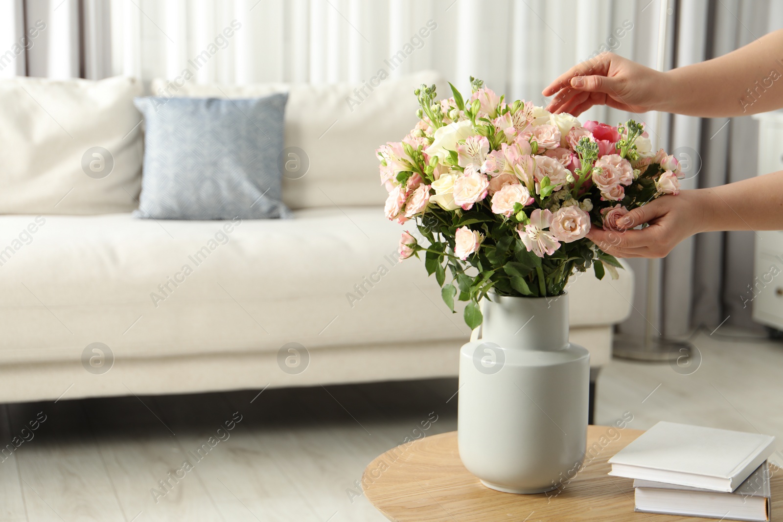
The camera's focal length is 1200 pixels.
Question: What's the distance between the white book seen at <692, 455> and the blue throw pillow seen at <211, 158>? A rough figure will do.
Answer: 157 centimetres

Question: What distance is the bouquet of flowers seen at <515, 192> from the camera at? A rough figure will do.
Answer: 166 centimetres

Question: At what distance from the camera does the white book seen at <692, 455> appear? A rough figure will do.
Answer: 173 centimetres

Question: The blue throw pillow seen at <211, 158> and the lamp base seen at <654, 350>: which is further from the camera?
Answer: The lamp base

